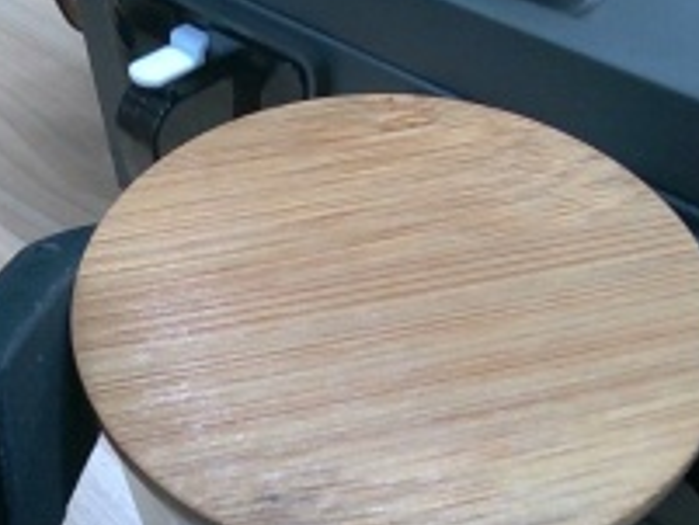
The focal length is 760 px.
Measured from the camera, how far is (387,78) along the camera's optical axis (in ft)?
0.489

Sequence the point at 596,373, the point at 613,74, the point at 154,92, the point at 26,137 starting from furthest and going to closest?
the point at 26,137 > the point at 154,92 > the point at 613,74 > the point at 596,373

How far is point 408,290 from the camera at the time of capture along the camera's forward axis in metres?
0.062

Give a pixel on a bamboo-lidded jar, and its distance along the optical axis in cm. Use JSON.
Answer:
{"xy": [401, 335], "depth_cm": 5.9}

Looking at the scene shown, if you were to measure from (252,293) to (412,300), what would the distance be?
13 millimetres

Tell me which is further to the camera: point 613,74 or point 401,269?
point 613,74

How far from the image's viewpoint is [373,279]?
0.205 feet

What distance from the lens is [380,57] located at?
0.485 ft

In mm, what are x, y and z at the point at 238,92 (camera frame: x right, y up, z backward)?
(-27, 41, -181)

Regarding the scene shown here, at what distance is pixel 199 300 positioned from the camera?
0.061 metres

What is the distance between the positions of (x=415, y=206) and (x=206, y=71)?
12.0 cm

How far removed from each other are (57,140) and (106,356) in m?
0.263

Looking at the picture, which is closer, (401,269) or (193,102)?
(401,269)

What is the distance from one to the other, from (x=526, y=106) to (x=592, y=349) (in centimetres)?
8.1

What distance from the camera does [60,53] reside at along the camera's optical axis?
1.126 feet

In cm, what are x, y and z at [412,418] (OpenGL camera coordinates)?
(0.4, -1.1, -5.4)

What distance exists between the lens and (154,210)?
69mm

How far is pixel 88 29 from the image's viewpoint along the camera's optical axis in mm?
215
